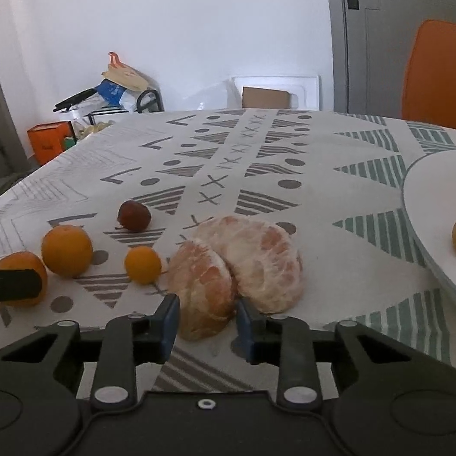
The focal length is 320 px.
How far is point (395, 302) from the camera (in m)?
0.15
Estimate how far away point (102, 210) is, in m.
0.28
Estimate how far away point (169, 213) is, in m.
0.26
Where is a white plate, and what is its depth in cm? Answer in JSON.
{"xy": [452, 176], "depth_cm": 19.8}
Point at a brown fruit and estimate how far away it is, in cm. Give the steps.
Pixel: (133, 215)
Endpoints: (119, 209), (148, 224)
Span in the image = √((148 − 119)² + (224 − 209)²) = 33 px
Physical span ≈ 2.6 cm
Distance from the camera = focal length × physical span ÷ span in the image = 320 × 2.6 ÷ 33 = 25.2 cm
